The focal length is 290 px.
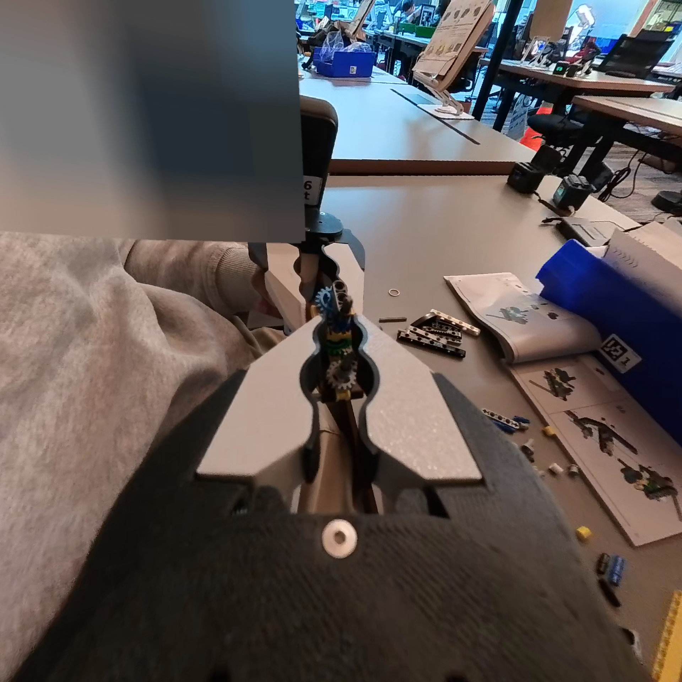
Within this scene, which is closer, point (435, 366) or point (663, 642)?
point (663, 642)

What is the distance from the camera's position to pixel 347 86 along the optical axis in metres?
1.408

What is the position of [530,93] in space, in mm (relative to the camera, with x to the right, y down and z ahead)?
(1376, -1791, 2074)

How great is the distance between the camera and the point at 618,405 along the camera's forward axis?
0.325m

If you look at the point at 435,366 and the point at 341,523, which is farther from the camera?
the point at 435,366

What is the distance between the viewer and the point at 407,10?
415.2 cm

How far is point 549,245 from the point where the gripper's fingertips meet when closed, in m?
0.606

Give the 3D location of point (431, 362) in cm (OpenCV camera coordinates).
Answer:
(11.2, 2.7, 35.3)

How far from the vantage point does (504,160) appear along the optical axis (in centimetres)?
80.5

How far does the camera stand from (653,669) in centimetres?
19.1

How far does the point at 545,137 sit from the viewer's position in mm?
2511

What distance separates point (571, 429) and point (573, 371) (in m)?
0.085

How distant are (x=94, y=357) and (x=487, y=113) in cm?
615.5

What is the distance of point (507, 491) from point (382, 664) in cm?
3.9

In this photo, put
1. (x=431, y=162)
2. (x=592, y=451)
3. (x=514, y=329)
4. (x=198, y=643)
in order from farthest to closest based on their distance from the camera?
(x=431, y=162), (x=514, y=329), (x=592, y=451), (x=198, y=643)

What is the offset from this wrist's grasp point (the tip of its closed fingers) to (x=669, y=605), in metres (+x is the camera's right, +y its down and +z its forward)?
(0.246, 0.213, 0.062)

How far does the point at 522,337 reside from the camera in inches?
13.74

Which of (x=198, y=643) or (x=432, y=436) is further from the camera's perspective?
(x=432, y=436)

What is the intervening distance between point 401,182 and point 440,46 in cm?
78.5

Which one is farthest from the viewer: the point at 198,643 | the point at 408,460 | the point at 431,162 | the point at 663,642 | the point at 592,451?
the point at 431,162

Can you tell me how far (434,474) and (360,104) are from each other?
149.0 centimetres

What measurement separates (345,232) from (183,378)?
0.593ft

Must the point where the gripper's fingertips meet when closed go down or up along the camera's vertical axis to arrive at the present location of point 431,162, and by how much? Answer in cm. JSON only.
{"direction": "up", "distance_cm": 46.2}

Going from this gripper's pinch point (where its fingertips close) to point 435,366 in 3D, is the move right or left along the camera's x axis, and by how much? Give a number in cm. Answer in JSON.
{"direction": "right", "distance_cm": 11.6}

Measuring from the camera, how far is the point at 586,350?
36.4 centimetres

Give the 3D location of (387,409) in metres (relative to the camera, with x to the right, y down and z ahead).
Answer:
(0.013, 0.019, 0.081)

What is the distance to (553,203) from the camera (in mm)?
697
